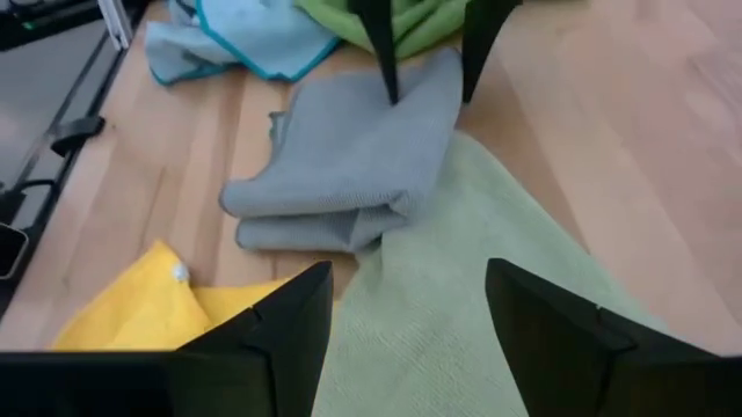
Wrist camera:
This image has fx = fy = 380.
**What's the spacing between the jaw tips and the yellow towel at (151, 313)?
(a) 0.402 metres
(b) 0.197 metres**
b

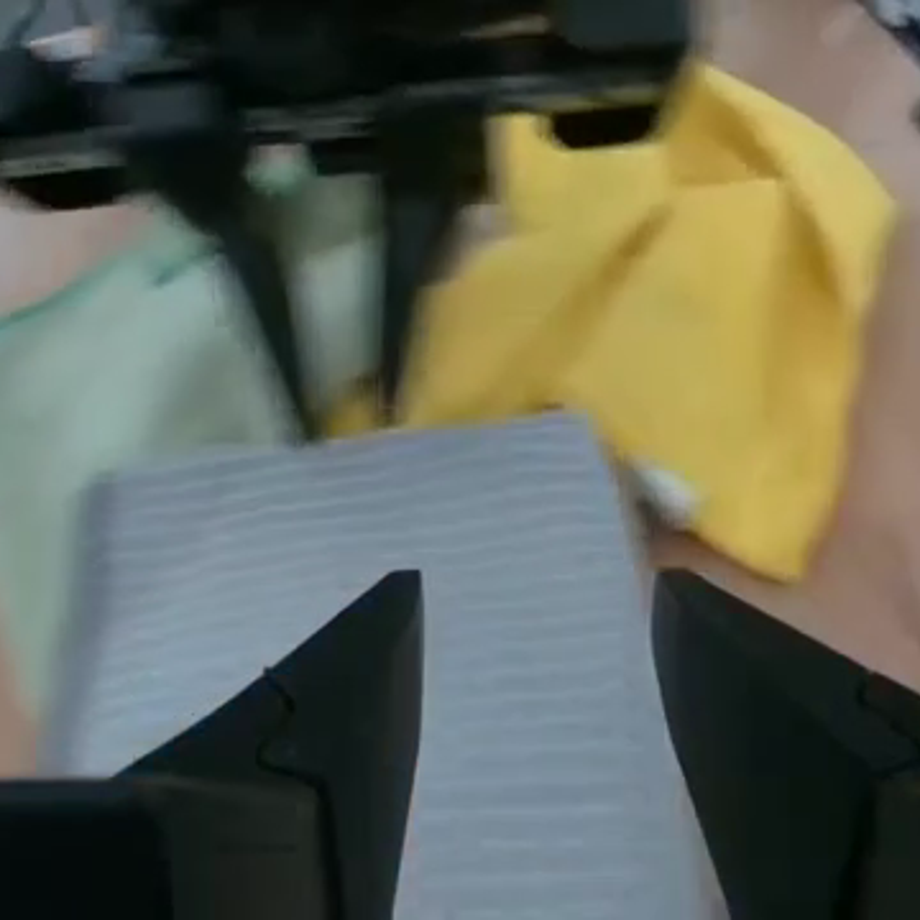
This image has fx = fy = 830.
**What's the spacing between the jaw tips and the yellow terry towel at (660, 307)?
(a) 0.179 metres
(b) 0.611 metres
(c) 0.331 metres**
a

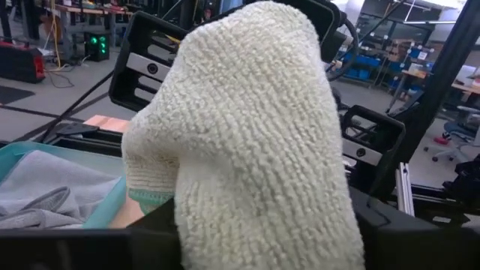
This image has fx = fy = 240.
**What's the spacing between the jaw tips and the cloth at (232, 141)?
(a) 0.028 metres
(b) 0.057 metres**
b

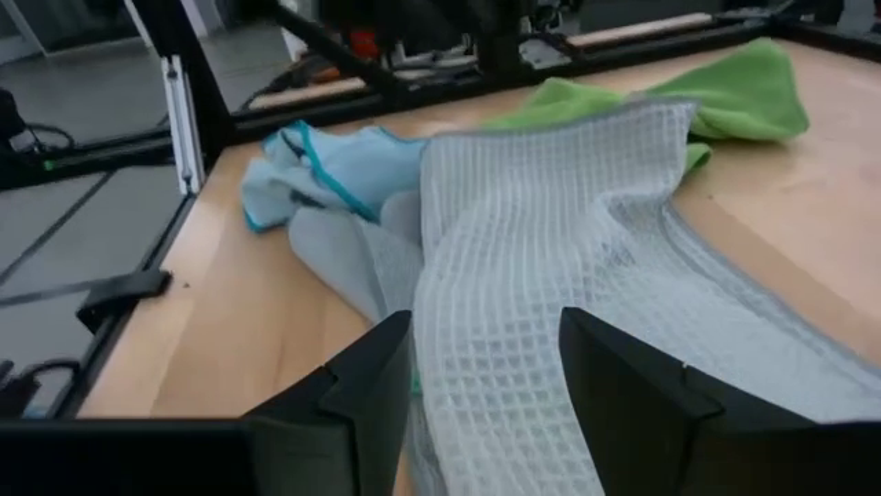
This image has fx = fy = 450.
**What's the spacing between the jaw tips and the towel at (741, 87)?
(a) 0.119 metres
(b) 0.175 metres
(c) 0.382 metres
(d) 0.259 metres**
c

